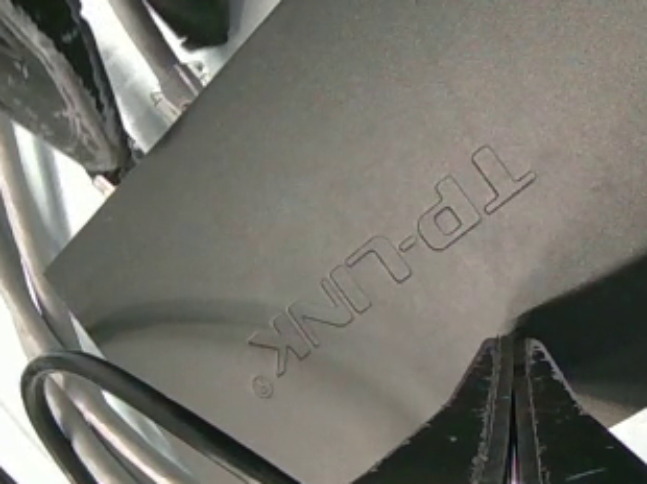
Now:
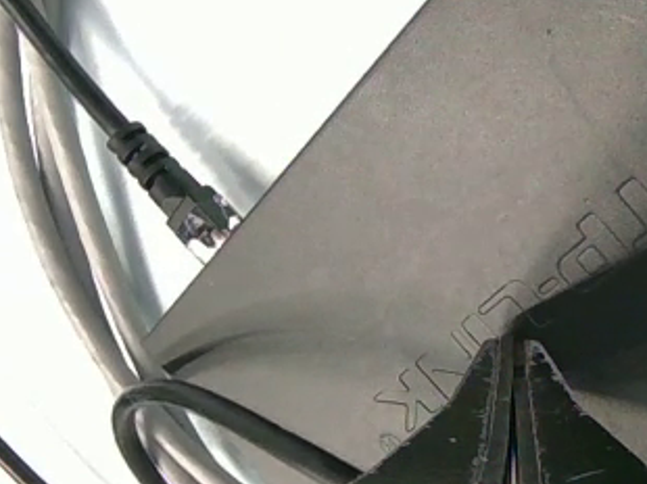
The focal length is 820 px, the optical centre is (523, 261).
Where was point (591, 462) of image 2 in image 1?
on the gripper
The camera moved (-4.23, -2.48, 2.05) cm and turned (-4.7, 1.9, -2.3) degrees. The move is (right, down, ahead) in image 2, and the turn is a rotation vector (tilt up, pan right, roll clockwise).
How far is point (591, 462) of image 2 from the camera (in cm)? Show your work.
Match in image 1: it moves with the camera, so can't triangulate
Estimated depth ≈ 9.0 cm
